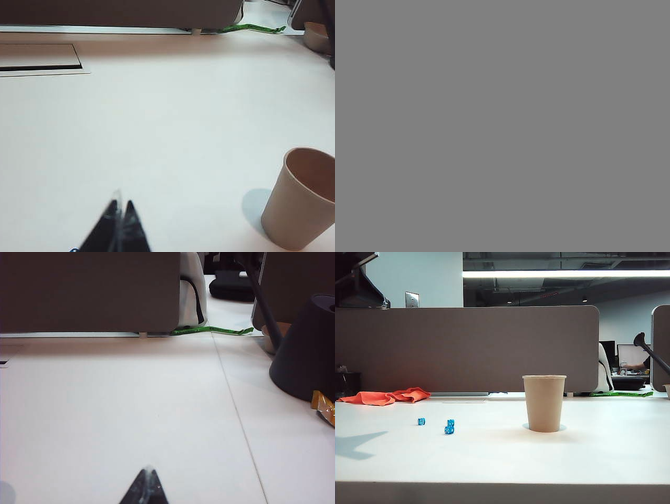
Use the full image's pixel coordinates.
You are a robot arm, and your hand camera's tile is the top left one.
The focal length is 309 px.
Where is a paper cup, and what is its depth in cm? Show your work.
Position in the image: (313, 208)
Edge pixels: (282, 167), (328, 228)
Apparent span = √((328 − 282)² + (228 − 167)²) = 76 px
Real span ≈ 7.2 cm
Distance = focal length × real span / apparent span = 309 × 7.2 / 76 = 29.3 cm
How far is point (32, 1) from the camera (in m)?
0.574
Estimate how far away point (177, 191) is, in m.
0.370
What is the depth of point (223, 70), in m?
0.652
